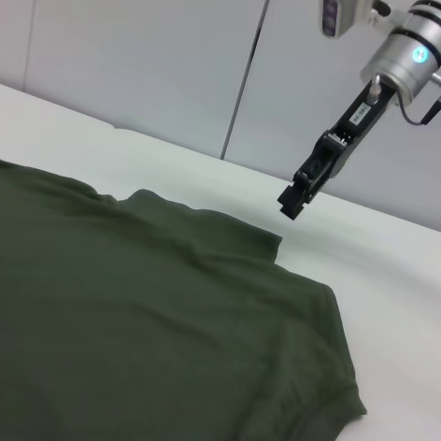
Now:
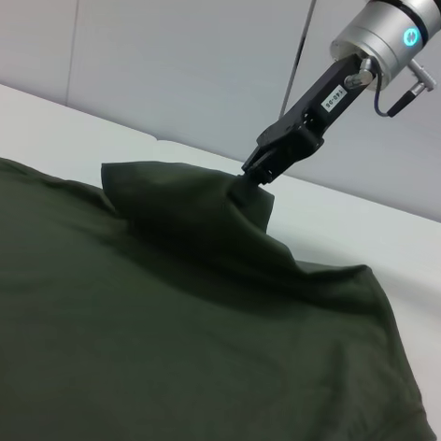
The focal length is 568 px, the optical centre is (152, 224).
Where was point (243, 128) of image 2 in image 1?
[199, 118]
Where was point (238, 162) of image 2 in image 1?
[194, 152]
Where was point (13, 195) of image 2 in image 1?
out of view
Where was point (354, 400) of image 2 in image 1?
[290, 375]
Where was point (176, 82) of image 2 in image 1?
[134, 71]
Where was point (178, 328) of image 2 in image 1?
[123, 307]
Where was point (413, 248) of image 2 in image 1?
[358, 236]
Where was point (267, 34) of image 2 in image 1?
[223, 25]
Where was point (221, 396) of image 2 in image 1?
[161, 371]
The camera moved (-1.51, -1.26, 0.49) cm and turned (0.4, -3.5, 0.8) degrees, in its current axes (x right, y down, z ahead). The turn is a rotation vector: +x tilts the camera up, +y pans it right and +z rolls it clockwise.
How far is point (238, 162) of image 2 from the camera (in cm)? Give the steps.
Match in image 1: (194, 152)
Lens distortion: small
Corrected for the turn = (194, 152) rotated by (-0.4, 3.5, -0.8) degrees = (228, 155)
Parallax in x = 228 − 238 = -10 px
Pixels from centre = 228 − 152 = 76 px
Depth = (focal length × move right − pixels from centre × move ahead) / parallax = (568 × (-1.51) − 76 × 0.49) / (-10) = (-857.68 − 37.24) / (-10) = -894.92 / (-10) = 89.5 cm
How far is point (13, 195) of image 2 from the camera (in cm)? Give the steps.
Match in image 1: out of view, so can't triangulate
Estimated depth ≈ 61.1 cm
